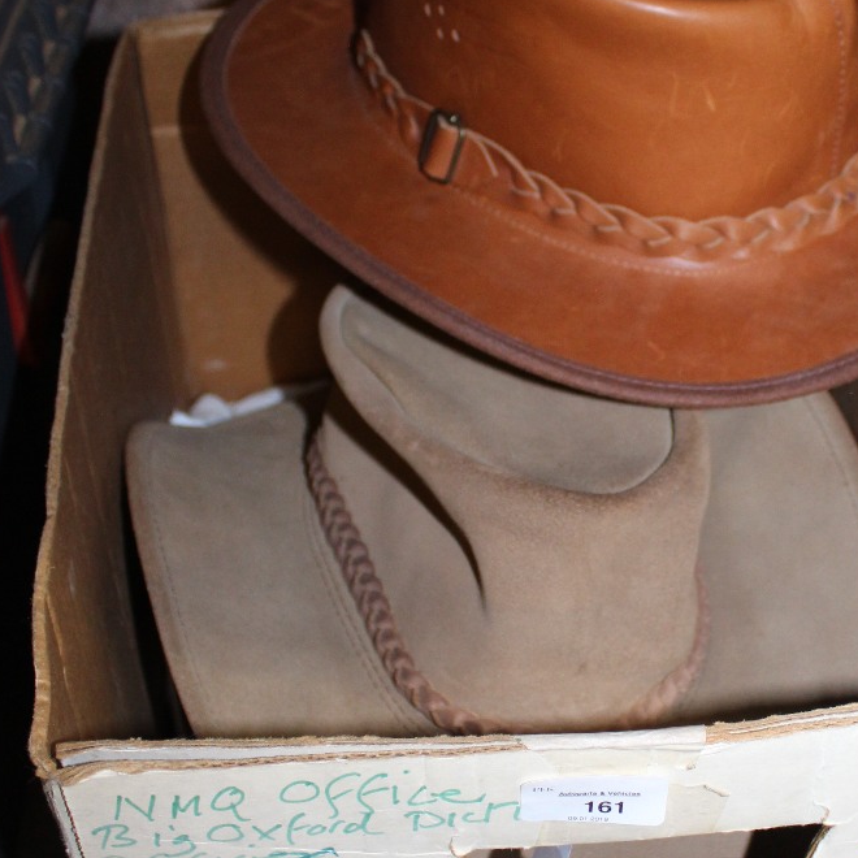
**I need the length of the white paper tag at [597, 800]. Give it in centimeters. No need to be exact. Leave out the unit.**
4

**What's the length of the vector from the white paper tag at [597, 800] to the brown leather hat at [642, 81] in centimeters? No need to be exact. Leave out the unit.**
23

